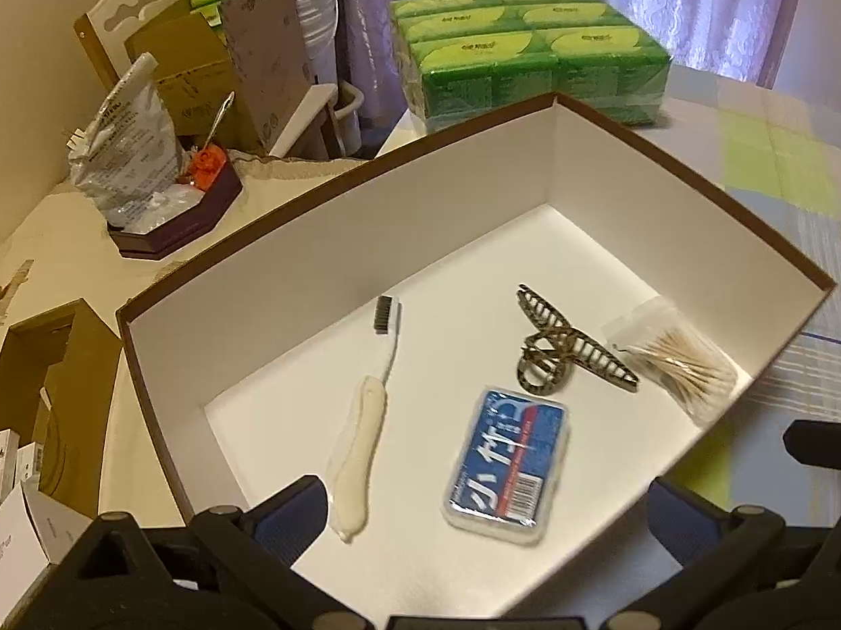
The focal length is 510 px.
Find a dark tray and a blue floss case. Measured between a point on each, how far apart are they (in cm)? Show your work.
Dark tray: at (185, 230), depth ≈ 77.6 cm
Blue floss case: at (508, 469), depth ≈ 27.4 cm
Gap across the image ≈ 63.8 cm
Depth gap = 77.6 - 27.4 = 50.2 cm
Distance = √(gap across the image² + depth gap²) = √(63.8² + 50.2²) = 81.2 cm
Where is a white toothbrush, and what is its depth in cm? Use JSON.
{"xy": [367, 425], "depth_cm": 31.5}
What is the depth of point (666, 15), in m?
1.106
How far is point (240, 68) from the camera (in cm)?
75.2
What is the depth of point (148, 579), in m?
0.061
